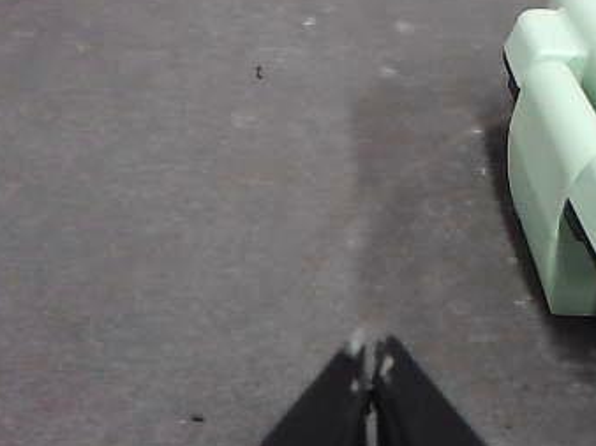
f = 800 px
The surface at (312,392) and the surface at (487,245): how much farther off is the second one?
9.3 in.

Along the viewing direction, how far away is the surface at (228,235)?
13.3 in.

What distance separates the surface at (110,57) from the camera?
18.2 in.

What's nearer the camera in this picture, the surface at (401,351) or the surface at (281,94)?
The surface at (401,351).

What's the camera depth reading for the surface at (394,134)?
16.1 in.

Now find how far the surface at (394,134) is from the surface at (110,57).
6.8 in.

